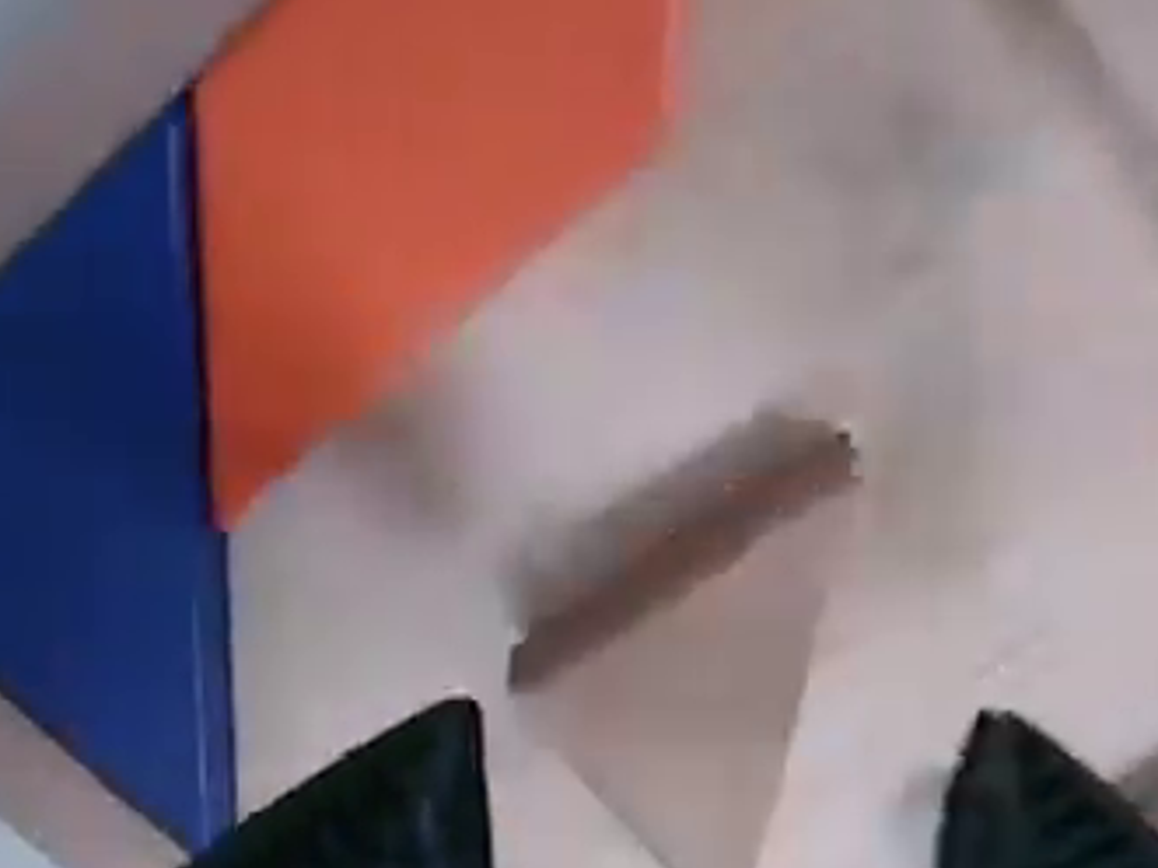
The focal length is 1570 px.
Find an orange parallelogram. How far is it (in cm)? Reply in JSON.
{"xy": [467, 148], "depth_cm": 11.4}
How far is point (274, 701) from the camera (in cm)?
13.9
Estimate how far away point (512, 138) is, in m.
0.114
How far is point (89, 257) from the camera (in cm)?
11.7
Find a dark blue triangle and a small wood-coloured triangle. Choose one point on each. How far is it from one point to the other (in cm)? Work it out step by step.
Dark blue triangle: at (43, 502), depth ≈ 12.6 cm
Small wood-coloured triangle: at (687, 694), depth ≈ 13.4 cm
Gap in the image plane ≈ 5.4 cm
Depth gap = 13.4 - 12.6 = 0.8 cm
Total distance = √(gap in the image plane² + depth gap²) = √(5.4² + 0.8²) = 5.5 cm
